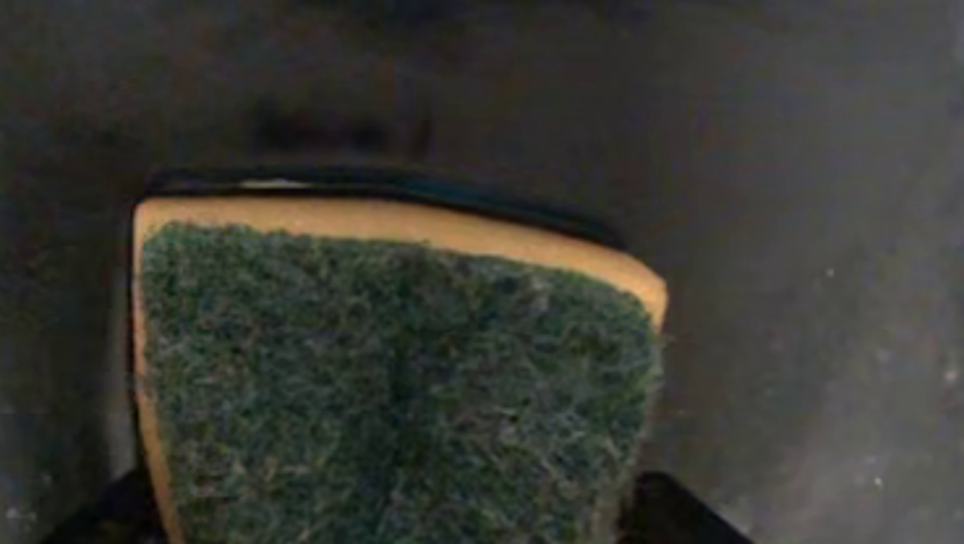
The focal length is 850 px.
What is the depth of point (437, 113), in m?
0.11
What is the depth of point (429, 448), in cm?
8.1
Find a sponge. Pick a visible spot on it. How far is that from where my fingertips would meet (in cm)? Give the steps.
Where the fingertips would meet: at (390, 515), depth ≈ 9.5 cm
Sponge: at (398, 349), depth ≈ 8.0 cm
Ahead = object depth - fingertip depth = 8.0 - 9.5 = -1.5 cm
Right of the fingertips ≈ 0.1 cm
Down from the fingertips ≈ -2.1 cm
Distance = √(ahead² + right² + down²) = √((-1.5)² + 0.1² + (-2.1)²) = 2.6 cm
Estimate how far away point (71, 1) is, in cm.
10.0
